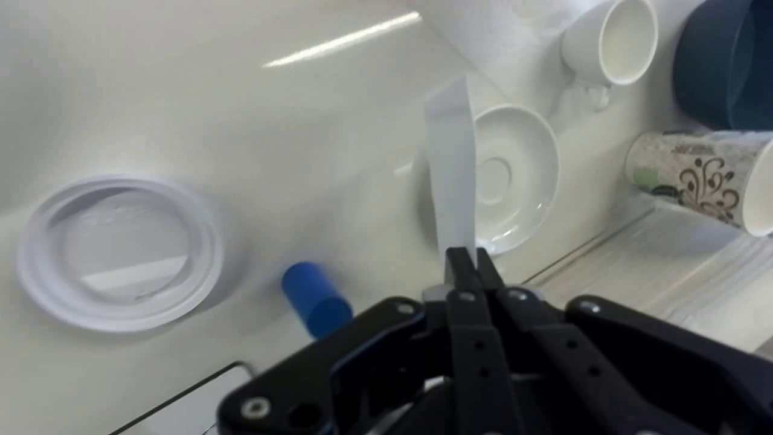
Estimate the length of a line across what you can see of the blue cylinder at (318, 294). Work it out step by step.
Actual size ≈ 2.8 cm
Opposite edges: (294, 310), (333, 285)
Size in pixels = sqrt((333 - 294)^2 + (310 - 285)^2) = 46 px
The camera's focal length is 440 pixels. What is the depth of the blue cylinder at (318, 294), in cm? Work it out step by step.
Depth = focal length * actual size / size in pixels = 440 * 2.8 / 46 = 26.8 cm
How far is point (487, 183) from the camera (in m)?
0.351
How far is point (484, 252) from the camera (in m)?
0.162
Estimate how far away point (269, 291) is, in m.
0.305
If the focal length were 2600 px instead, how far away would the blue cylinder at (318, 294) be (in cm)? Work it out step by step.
Depth = focal length * actual size / size in pixels = 2600 * 2.8 / 46 = 158.3 cm
